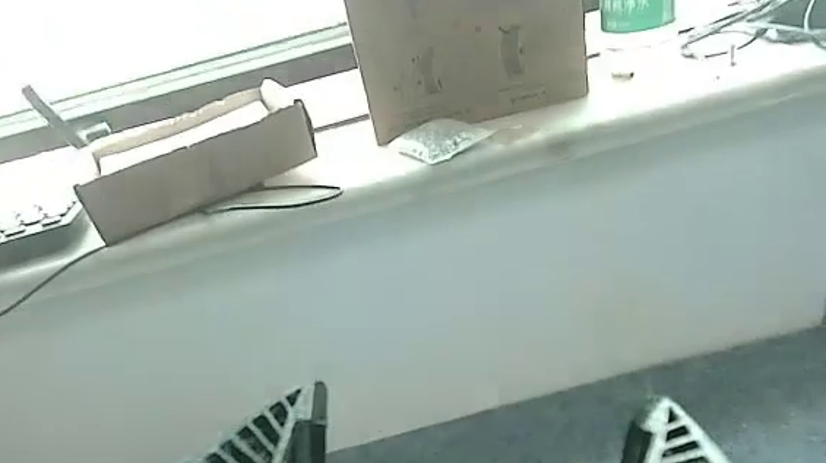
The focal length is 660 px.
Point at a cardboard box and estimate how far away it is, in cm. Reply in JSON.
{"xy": [199, 167], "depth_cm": 48.1}
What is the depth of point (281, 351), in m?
0.585
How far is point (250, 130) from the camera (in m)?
0.481
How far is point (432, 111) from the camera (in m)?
0.513
